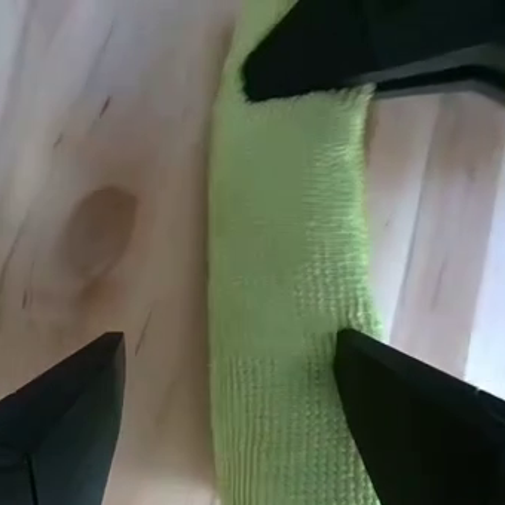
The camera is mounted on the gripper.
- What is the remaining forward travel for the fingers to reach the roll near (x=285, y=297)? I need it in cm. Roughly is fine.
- 1cm more.
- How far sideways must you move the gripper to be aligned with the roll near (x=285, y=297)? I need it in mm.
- I'd say 13mm to the right.
